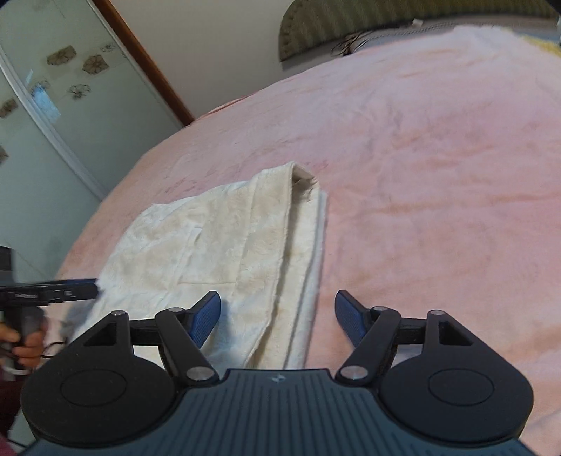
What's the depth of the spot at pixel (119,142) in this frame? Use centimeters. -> roughly 116 centimeters
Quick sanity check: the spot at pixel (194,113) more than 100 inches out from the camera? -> no
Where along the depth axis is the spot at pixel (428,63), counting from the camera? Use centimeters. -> roughly 32 centimeters
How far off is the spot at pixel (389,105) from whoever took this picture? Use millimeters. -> roughly 283 millimeters
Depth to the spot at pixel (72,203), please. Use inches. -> roughly 35 inches
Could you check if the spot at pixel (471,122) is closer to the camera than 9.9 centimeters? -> no
